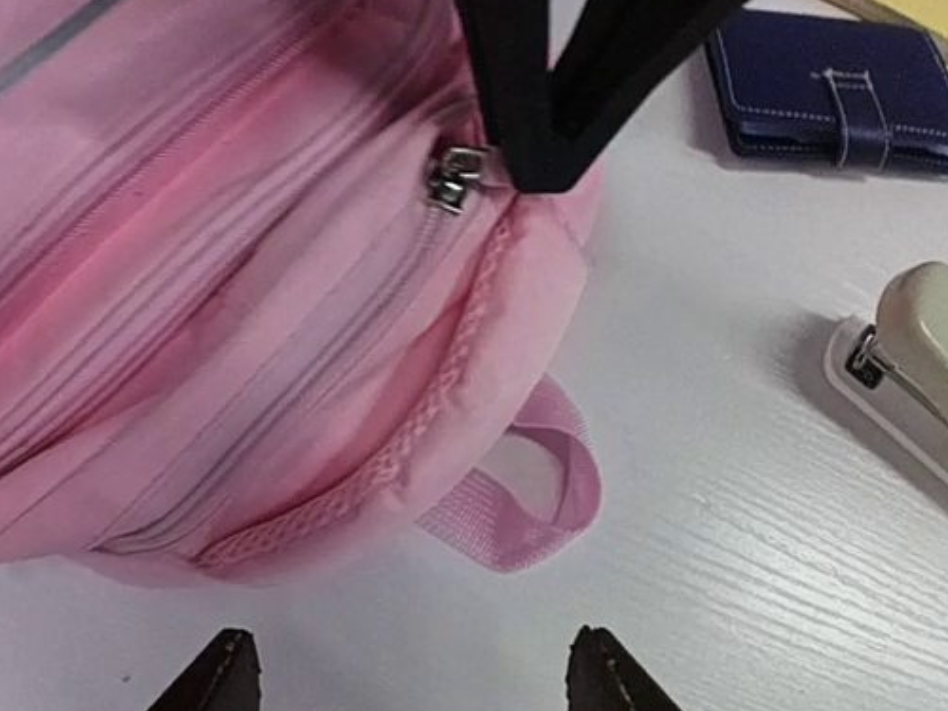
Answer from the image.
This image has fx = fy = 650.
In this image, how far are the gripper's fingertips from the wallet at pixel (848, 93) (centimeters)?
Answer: 22.7 centimeters
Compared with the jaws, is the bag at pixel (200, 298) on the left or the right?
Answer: Left
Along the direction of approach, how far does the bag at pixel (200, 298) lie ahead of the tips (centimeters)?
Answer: 7.3 centimeters
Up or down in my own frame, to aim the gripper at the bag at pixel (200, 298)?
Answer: Up
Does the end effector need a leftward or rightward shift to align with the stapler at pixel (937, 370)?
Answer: Right
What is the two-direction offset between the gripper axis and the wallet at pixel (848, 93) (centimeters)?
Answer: Right: 15.3 centimeters and up: 8.3 centimeters
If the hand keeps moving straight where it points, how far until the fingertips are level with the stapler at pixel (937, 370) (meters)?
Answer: 0.051 meters
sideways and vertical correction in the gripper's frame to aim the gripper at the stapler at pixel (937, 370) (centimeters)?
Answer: Right: 13.2 centimeters and up: 2.2 centimeters
